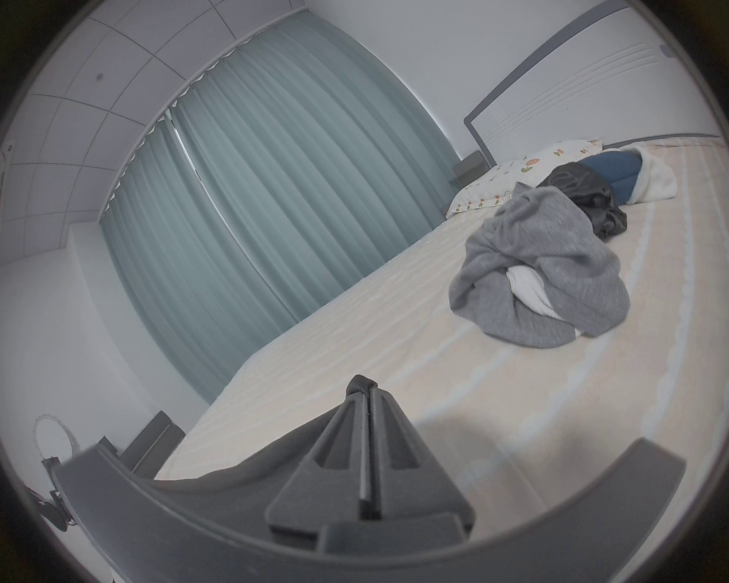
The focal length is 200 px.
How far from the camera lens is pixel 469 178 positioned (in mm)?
1130

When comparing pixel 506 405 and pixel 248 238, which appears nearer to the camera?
pixel 506 405

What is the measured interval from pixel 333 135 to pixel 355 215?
0.60 m

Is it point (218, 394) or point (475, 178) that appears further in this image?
point (218, 394)

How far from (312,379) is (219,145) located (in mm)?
1798

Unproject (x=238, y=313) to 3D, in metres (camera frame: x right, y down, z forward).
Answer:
(-1.021, 0.176, 1.426)

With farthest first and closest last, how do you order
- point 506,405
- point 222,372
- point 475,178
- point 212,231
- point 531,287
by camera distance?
1. point 222,372
2. point 212,231
3. point 475,178
4. point 531,287
5. point 506,405

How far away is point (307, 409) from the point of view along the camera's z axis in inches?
11.77

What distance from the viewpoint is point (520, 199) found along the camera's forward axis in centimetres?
19.1

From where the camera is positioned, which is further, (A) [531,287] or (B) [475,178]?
(B) [475,178]

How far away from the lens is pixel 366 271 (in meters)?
1.38

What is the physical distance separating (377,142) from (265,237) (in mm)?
1043

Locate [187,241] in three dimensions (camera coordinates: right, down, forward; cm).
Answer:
(-145.8, -41.6, 125.2)

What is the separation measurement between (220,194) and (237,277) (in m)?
0.65

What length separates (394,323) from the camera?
388 millimetres

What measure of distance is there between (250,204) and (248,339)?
42.38 inches

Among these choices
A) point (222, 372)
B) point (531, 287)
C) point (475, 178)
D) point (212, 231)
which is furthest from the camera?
point (222, 372)

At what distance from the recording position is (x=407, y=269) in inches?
26.62

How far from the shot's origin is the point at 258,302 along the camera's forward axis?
1.41 meters

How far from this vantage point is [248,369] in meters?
0.87

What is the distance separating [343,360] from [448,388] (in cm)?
24.2

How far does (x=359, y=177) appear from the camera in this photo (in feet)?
4.00

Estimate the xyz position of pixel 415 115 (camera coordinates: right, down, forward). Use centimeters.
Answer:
(38.5, -130.2, 112.7)
